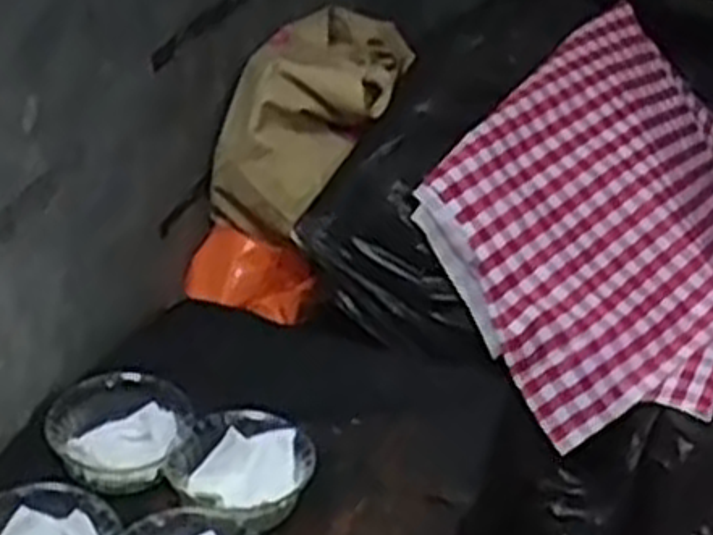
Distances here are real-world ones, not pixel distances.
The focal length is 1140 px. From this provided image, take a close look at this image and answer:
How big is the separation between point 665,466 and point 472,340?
0.217 metres

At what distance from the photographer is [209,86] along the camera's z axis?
1.175 meters

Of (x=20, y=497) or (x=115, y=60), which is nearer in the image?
(x=20, y=497)

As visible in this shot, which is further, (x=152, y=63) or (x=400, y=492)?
(x=152, y=63)

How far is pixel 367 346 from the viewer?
1094mm

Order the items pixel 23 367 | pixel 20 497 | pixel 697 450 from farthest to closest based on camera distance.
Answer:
pixel 697 450
pixel 23 367
pixel 20 497

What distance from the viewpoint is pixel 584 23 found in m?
1.193

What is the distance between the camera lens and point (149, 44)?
103.1 cm

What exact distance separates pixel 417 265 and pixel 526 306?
105 mm

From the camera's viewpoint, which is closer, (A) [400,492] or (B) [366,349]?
(A) [400,492]

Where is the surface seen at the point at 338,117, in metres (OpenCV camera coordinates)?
(-0.018, -0.152, 1.155)

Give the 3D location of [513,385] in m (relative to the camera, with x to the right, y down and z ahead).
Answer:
(0.141, 0.106, 1.021)

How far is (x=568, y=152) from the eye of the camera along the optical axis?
1.114 meters

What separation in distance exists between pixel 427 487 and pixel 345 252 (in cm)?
25.0

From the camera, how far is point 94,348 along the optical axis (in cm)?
103.9

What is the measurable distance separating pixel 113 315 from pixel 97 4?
0.287 m

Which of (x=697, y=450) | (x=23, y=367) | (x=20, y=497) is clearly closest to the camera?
(x=20, y=497)

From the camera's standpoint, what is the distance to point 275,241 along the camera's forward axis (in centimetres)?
120.6

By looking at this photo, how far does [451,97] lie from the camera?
1.094m

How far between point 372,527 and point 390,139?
0.371 m

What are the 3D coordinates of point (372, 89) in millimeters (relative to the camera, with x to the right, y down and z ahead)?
(17, -189, 1212)

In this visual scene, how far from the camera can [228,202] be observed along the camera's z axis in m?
1.205

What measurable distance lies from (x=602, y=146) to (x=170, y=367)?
490 mm
